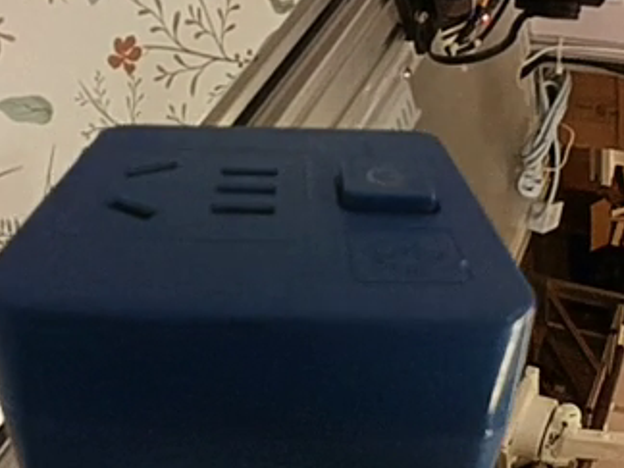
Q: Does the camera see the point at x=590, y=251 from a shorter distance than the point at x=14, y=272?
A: no
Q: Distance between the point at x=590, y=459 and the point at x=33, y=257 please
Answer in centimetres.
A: 107.0 cm
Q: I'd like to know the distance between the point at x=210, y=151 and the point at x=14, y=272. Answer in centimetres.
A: 3.8 cm
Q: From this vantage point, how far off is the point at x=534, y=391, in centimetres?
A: 104.4 cm
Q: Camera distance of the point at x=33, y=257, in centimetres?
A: 6.7 cm
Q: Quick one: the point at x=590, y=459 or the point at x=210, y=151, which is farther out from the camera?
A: the point at x=590, y=459
